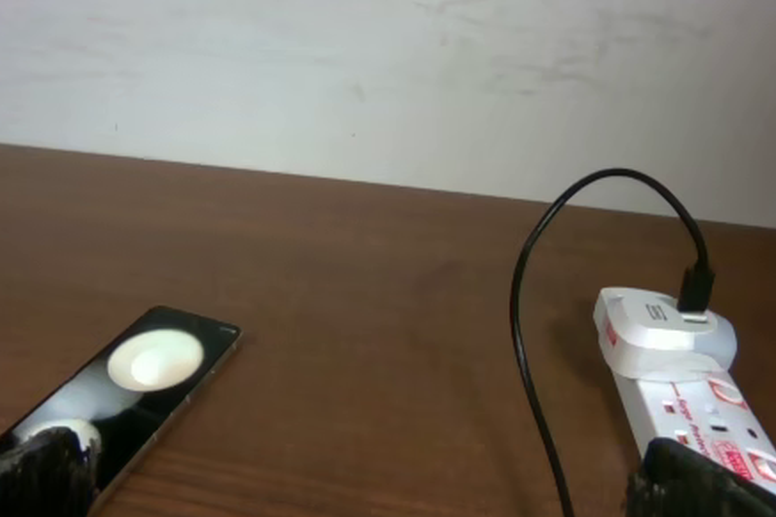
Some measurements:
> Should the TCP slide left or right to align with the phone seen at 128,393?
Left
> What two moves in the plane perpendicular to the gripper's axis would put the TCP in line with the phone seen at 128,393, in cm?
Left 13.7 cm; down 13.8 cm
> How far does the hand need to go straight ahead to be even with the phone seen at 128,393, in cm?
Around 19.1 cm
